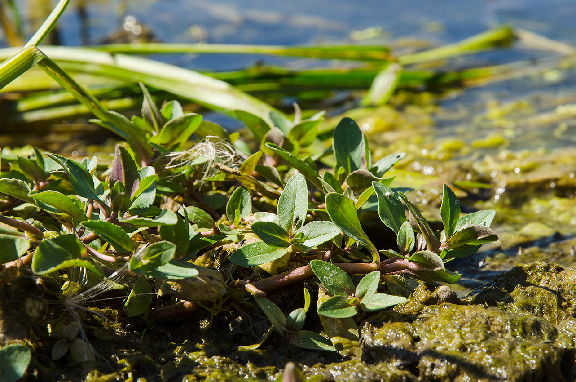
The oval leaf at (257, 254) sits 155 millimeters from the camera.
From the viewpoint of this photo, the green leaf at (61, 255) is 139 millimeters away.
The range from the camera to the wet rock at (195, 286) is 154 millimeters.
The spot at pixel (435, 320) and the plant stem at (309, 274) are 32 millimeters apart.
